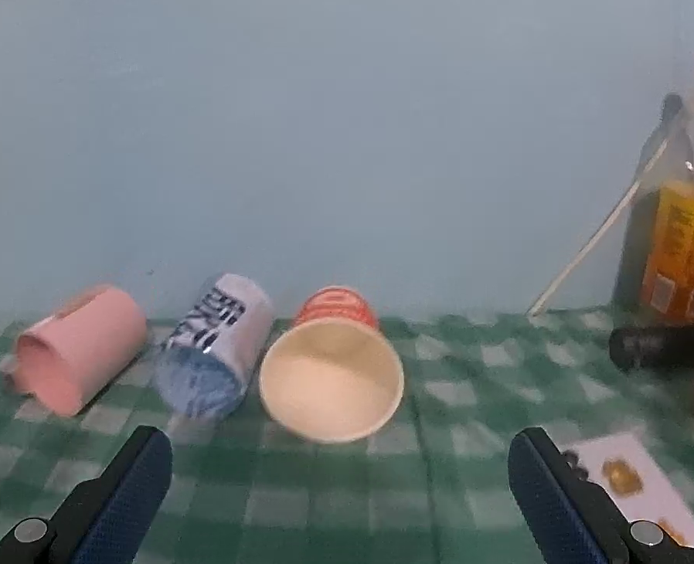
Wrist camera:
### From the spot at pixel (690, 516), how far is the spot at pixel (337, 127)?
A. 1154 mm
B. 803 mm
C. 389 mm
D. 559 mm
C

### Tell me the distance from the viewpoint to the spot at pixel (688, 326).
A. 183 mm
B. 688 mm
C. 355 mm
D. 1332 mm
C

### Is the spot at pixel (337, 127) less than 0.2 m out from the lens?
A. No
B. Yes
A

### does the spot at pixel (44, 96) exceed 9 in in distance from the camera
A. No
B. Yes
B

